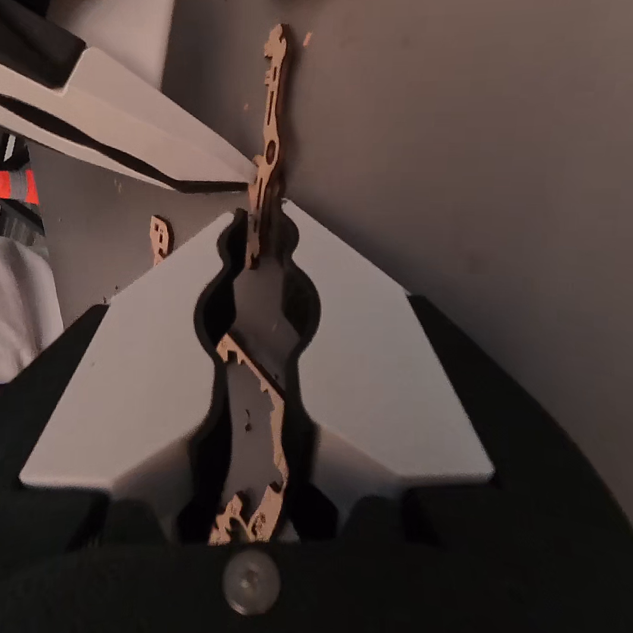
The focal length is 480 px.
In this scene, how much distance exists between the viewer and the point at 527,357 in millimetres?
104

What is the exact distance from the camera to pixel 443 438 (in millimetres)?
75

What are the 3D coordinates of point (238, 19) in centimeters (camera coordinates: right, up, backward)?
(-2.9, 10.7, -15.5)

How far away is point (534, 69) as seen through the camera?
0.304 ft

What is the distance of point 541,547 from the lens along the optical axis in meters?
0.065

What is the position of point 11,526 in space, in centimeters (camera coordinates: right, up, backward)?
(-3.8, -2.5, -5.9)

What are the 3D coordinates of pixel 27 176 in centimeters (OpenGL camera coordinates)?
(-110.4, 53.9, -163.5)

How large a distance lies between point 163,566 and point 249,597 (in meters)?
0.010

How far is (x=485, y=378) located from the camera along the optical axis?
0.278 ft

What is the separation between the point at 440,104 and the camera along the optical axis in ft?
0.352

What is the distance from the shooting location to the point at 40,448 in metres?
0.067

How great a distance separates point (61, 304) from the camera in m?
0.344

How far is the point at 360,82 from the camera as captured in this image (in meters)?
0.122
